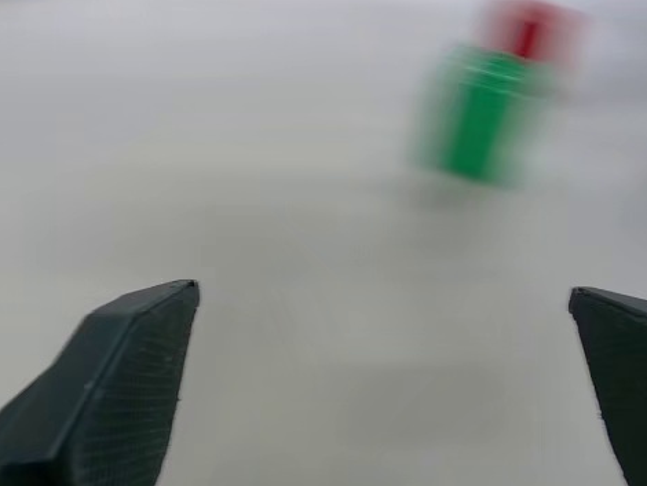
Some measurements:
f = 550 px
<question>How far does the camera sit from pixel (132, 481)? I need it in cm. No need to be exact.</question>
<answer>Roughly 7 cm</answer>
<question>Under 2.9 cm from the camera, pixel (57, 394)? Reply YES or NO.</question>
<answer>NO</answer>
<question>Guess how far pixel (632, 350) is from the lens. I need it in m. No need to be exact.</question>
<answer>Roughly 0.08 m</answer>
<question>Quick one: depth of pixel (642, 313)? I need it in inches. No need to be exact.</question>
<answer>Roughly 3 in</answer>
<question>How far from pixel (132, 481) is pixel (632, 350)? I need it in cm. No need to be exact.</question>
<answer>Roughly 7 cm</answer>
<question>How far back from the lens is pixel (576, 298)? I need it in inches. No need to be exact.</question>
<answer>Roughly 4 in</answer>
